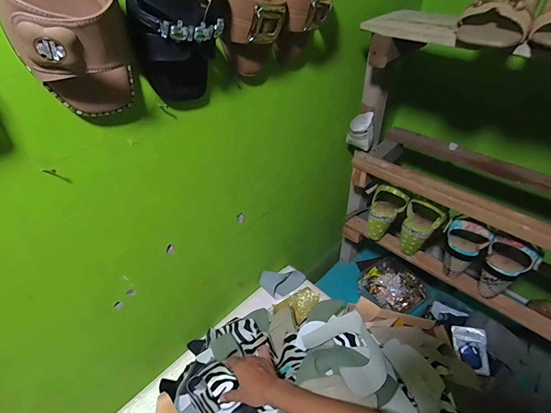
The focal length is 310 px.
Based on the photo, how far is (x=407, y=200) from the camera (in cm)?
71.2

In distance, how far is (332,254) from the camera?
1068 millimetres

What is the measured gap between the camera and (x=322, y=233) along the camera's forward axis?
95.1 cm

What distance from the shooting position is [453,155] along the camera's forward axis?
718 millimetres

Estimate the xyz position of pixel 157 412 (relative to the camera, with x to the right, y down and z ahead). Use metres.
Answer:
(-0.227, 0.398, 0.592)

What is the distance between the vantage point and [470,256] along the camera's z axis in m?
0.613

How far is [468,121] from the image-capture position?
0.871 metres

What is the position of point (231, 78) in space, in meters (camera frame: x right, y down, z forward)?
(-0.062, -0.182, 0.437)

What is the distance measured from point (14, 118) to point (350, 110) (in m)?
0.609

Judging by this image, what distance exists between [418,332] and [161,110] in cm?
58.7

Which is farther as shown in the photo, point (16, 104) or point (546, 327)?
point (546, 327)

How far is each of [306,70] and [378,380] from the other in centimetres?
55.1

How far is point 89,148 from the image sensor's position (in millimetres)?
351

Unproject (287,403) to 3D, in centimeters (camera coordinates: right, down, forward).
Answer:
(1.8, 29.8, 46.5)

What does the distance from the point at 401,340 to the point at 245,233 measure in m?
0.371

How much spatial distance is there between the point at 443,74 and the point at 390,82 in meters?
0.144

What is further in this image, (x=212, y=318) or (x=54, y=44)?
(x=212, y=318)

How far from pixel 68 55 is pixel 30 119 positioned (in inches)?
3.53

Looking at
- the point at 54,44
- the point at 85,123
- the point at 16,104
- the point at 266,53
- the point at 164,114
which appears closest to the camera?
the point at 54,44

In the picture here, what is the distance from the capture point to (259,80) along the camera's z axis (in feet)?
1.580

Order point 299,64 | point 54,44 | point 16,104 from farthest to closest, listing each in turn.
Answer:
point 299,64 → point 16,104 → point 54,44

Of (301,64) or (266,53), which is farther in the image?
(301,64)

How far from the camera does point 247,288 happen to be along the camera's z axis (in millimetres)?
757
